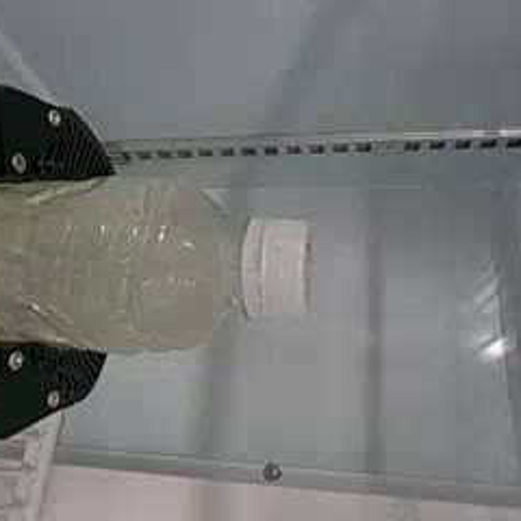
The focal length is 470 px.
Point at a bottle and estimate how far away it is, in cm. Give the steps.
Pixel: (107, 265)
Opposite edges: (91, 181), (91, 348)
Size in the image = 348 − 181 = 167 px
Physical size ≈ 5.1 cm
Depth = focal length × physical size / size in the image = 470 × 5.1 / 167 = 14.4 cm
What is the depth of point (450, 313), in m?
0.279
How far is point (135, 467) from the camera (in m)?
0.263
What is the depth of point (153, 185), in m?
0.142
